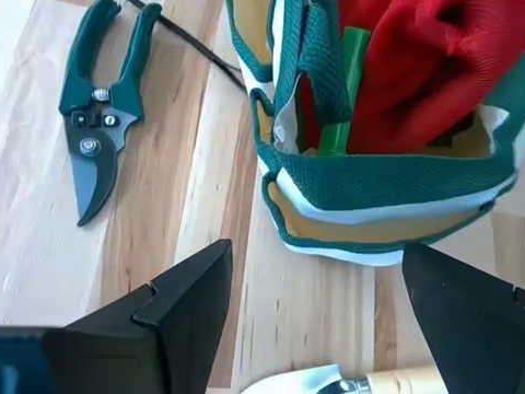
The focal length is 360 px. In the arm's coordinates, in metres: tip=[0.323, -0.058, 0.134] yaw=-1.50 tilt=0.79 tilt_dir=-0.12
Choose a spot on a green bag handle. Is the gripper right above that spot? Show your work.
Green bag handle: pixel (321, 48)
Where the gripper would land: (264, 311)
Gap right in the picture ≈ -0.002 m
Gap up in the picture ≈ 0.066 m
Picture right, in the arm's axes = (cos(yaw), sin(yaw)) = (cos(-1.50), sin(-1.50)) = (0.071, -0.997)
Picture up, in the arm's axes = (-sin(yaw), cos(yaw)) = (0.997, 0.071)
Move = gap right · picture right + gap up · picture up = -0.002 · (0.071, -0.997) + 0.066 · (0.997, 0.071) = (0.066, 0.007) m
Goal = tip + move = (0.323, -0.058) + (0.066, 0.007) = (0.389, -0.051) m
Length of the move = √(0.066² + 0.007²) = 0.066 m
Lined up (within 0.02 m)? 0.066 ≥ 0.02, so no
